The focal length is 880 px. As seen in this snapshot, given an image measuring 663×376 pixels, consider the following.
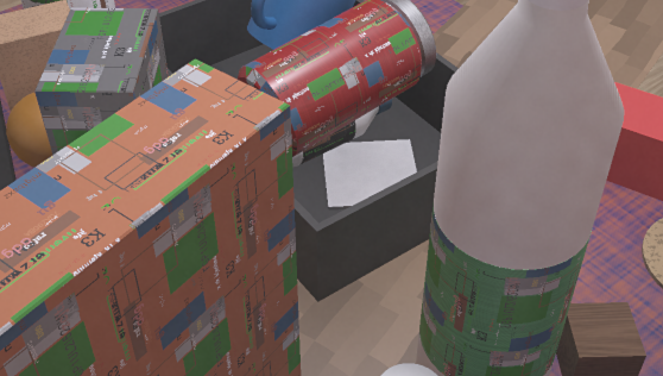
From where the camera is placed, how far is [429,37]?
2.216 feet

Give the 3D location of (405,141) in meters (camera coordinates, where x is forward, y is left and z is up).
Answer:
(0.763, -0.064, 0.041)

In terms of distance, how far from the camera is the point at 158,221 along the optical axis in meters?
0.329

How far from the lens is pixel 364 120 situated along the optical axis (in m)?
0.736

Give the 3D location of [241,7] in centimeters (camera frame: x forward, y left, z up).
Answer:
(82.9, 8.5, 17.0)

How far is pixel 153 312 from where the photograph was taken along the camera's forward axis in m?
0.353

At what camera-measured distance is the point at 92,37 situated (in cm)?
60.7

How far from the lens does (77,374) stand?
0.329m

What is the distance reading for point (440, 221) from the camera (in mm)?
483

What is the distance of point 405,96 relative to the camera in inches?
31.42

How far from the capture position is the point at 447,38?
0.885 metres
